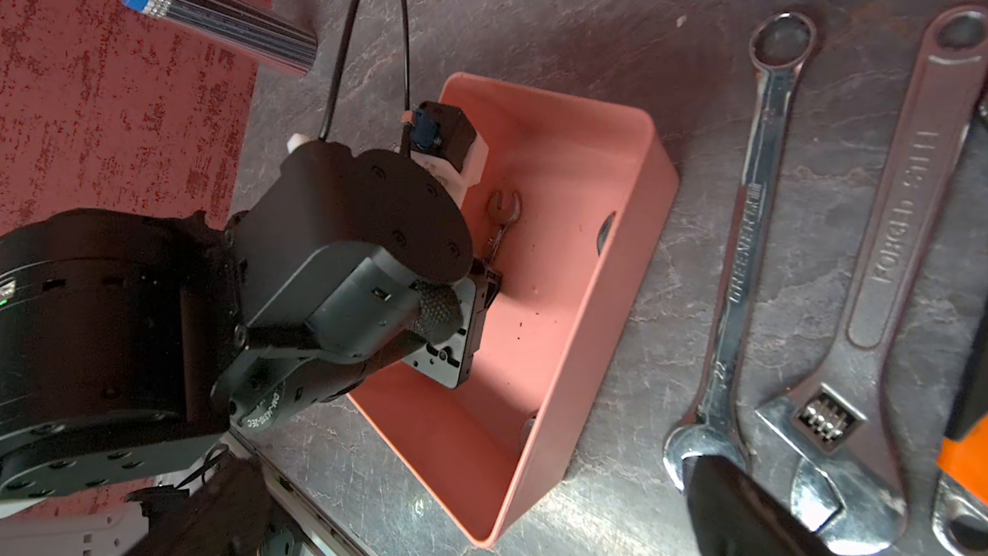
Along the viewing direction, how far away is the box located at <639, 192> in cm? Number only.

23.6

How far does the box located at <639, 192> sit to either side of the jaws in cm? Number only. Count right as positive.

8.6

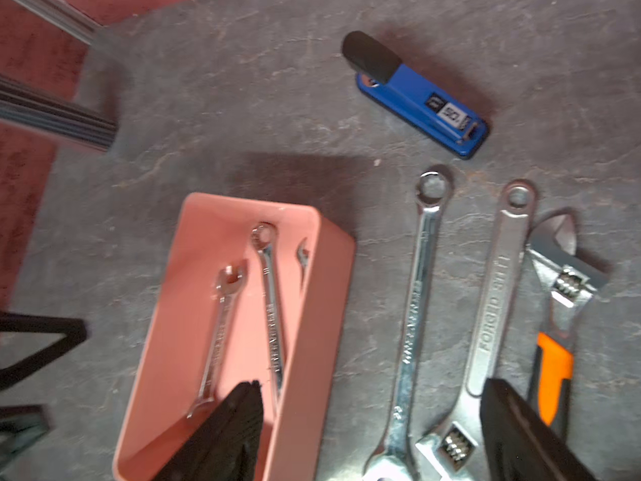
Along the viewing direction, how far away is the box located at <318, 320> in cm? Number only.

27.4

How far does the box located at <318, 320> sit to either side of the jaws in cm? Number only. Positive means right.

-4.0

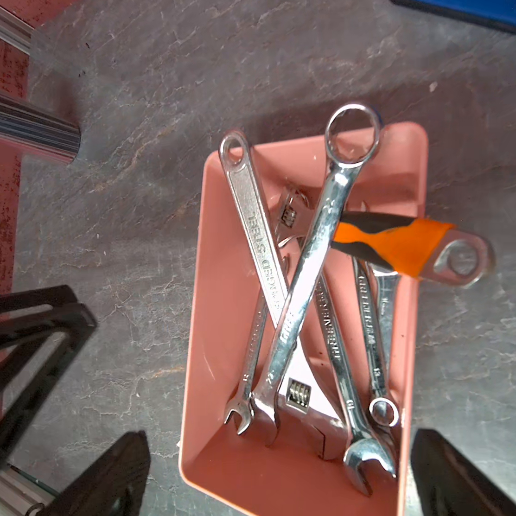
Along the viewing direction, how far away is the long combination wrench located at <305, 270> in cm? Number only.

21.7

How far does the orange-handled adjustable wrench located at <395, 241> sit to either side of the jaws in cm? Number only. Count right as positive.

6.1

